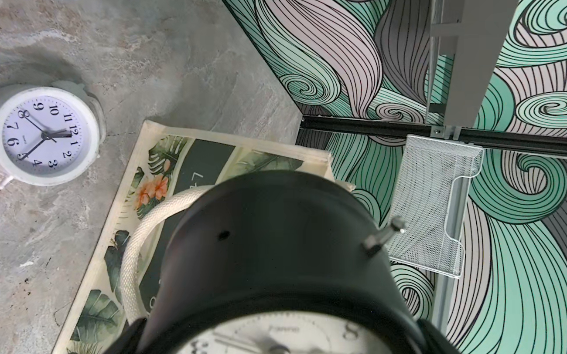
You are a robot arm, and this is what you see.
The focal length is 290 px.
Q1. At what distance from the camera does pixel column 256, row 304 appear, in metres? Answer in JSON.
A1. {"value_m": 0.065}

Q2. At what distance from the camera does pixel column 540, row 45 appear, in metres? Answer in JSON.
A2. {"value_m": 0.435}

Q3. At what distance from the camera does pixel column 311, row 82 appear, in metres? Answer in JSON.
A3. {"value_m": 0.701}

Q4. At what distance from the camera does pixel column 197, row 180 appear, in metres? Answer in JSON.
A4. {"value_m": 0.338}

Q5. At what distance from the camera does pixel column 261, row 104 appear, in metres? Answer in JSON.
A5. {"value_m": 0.640}

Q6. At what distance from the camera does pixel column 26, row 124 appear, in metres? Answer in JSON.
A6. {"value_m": 0.254}

